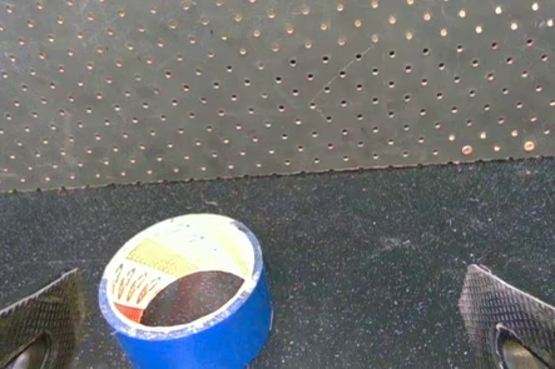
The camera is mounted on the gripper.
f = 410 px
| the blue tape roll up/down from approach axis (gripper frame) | Down 11 cm |
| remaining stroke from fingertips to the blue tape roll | 6 cm |
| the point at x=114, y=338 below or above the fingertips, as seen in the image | Below |
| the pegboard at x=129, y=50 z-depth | 33 cm |
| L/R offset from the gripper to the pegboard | Left 12 cm |
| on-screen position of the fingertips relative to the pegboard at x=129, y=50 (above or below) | Below |
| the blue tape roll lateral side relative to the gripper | Left |
